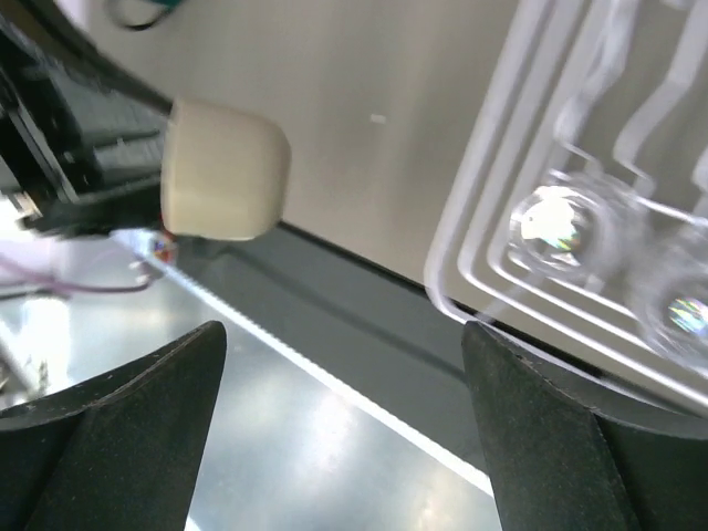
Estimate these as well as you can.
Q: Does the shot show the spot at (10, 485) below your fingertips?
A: Yes.
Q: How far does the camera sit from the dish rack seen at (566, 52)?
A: 27.5cm.
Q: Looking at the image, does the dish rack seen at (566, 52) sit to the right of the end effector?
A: Yes.
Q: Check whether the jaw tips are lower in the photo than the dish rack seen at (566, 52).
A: Yes.
